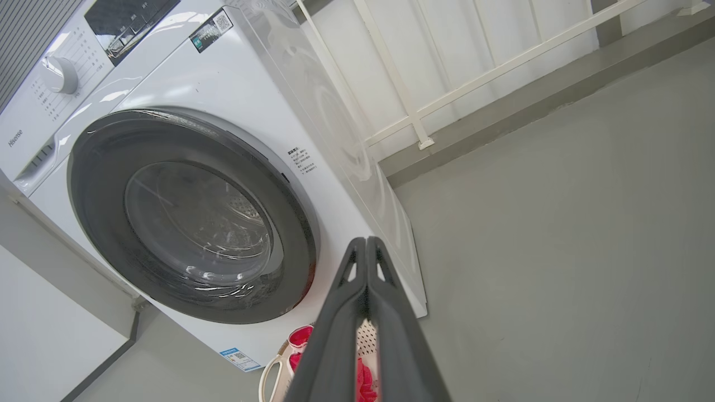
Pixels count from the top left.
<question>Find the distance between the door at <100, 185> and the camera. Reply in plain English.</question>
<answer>Along the camera's viewing axis, the door at <100, 185> is 47.4 cm out.</answer>
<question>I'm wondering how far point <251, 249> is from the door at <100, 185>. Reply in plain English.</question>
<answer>The estimated distance from point <251, 249> to the door at <100, 185> is 29.8 cm.</answer>
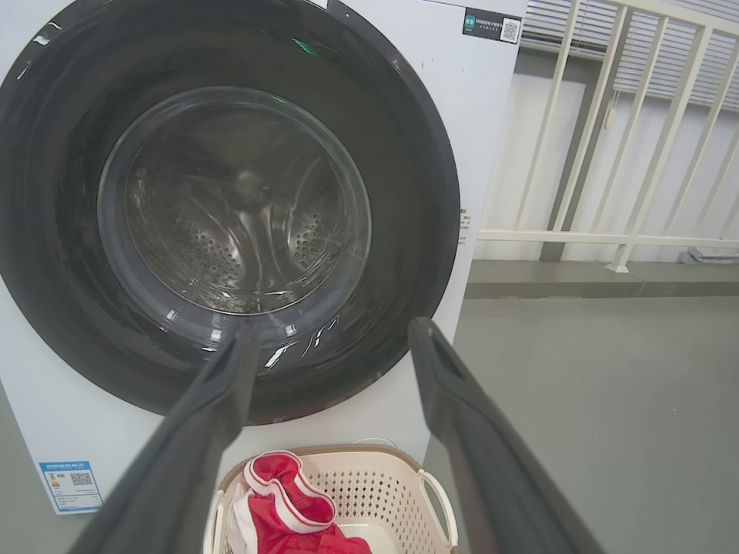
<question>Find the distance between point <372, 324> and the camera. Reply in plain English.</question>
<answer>Along the camera's viewing axis, point <372, 324> is 45.8 cm out.</answer>
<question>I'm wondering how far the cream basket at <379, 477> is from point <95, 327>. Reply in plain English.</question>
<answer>The estimated distance from the cream basket at <379, 477> to point <95, 327> is 44.3 cm.</answer>
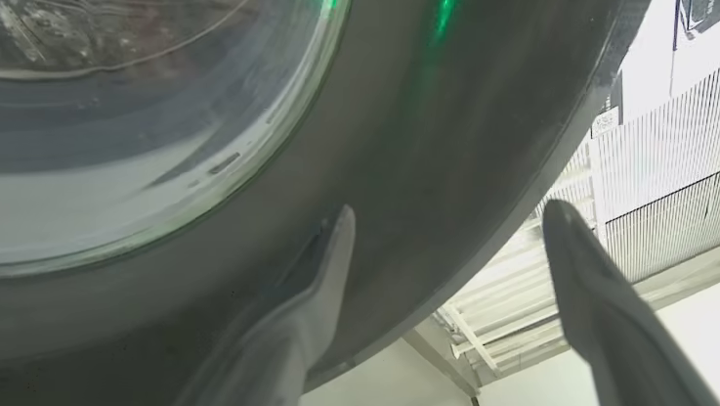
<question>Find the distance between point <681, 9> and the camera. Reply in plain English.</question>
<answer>Along the camera's viewing axis, point <681, 9> is 24.4 cm out.</answer>
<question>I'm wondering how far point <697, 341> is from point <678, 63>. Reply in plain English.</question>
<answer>The estimated distance from point <697, 341> to point <678, 63> is 246.9 cm.</answer>
